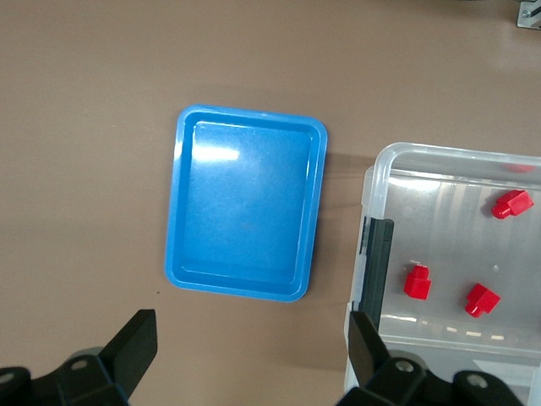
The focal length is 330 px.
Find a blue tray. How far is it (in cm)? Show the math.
Location: (248, 167)
Edge pixels: (232, 294), (254, 111)
Size in pixels = sqrt((254 - 232)^2 + (294 - 111)^2) = 184 px
Actual size ≈ 33.2 cm
Distance from the camera = focal length * actual size / size in pixels = 330 * 33.2 / 184 = 59.5 cm
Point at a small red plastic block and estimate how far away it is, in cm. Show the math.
Location: (483, 299)
Edge pixels: (470, 315), (490, 289)
Size in pixels = sqrt((490 - 470)^2 + (315 - 289)^2) = 33 px
Actual size ≈ 5.8 cm
Distance from the camera = focal length * actual size / size in pixels = 330 * 5.8 / 33 = 58.0 cm
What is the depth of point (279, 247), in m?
0.62
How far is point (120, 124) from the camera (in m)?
0.60
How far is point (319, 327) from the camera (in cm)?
63.2
